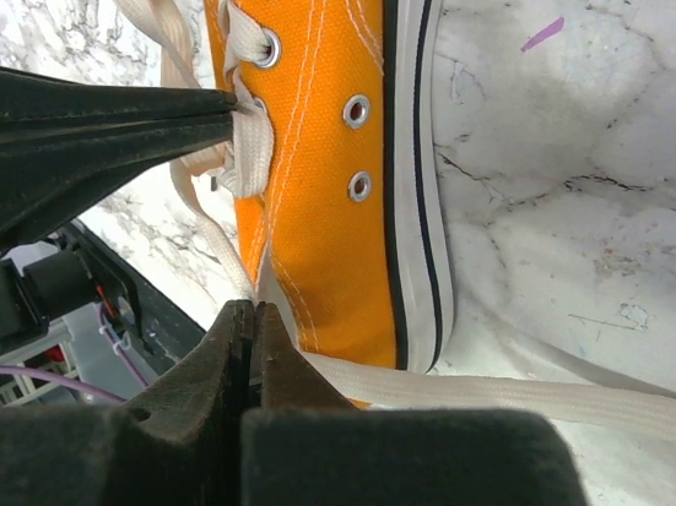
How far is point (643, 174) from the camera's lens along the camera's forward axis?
134 millimetres

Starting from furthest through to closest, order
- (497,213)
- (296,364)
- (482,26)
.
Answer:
(497,213)
(482,26)
(296,364)

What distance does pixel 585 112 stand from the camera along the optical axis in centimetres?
13.7

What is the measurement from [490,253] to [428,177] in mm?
31

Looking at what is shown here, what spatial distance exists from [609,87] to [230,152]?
0.316 feet

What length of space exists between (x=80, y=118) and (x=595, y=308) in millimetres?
143

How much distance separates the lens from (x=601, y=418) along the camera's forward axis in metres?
0.17

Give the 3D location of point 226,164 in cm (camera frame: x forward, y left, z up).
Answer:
(15.4, 3.3, 2.6)

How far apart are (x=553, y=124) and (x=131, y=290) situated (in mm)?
413

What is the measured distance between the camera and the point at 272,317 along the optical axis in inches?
4.94

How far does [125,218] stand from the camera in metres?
0.41

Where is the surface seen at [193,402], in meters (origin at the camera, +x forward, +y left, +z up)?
(0.077, 0.022, -0.022)

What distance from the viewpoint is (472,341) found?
0.20 metres

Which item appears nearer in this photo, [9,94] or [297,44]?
[9,94]

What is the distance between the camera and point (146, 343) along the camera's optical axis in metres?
0.51

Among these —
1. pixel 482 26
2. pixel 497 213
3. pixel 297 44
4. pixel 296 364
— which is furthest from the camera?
pixel 497 213

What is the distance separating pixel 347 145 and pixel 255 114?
0.03 meters

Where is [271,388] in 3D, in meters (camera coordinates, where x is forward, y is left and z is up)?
(0.084, 0.011, -0.021)

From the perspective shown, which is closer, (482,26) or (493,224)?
(482,26)

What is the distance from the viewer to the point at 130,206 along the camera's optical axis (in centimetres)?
39.2

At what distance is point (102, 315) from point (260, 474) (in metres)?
0.63

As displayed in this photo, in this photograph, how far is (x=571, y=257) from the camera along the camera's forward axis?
6.16 inches

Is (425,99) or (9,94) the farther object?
(425,99)
